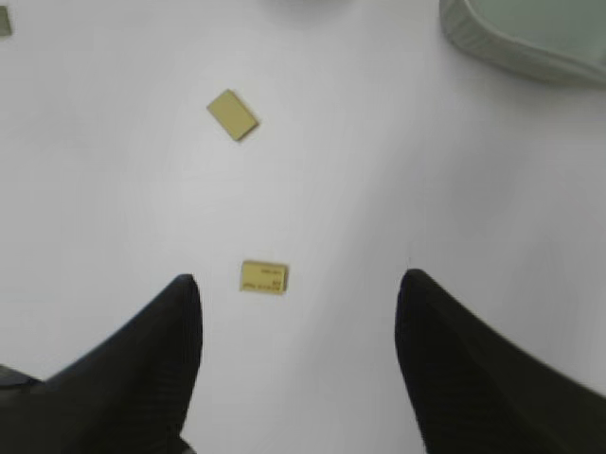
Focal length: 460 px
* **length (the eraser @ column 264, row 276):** 3 cm
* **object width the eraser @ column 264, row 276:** 2 cm
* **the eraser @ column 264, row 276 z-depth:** 34 cm
